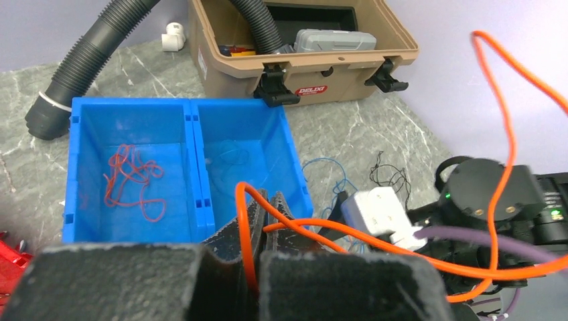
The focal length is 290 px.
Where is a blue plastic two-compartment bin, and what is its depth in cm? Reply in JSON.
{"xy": [218, 142], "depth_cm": 54.4}
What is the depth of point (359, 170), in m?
0.629
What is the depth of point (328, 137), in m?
0.645
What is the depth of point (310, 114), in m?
0.661
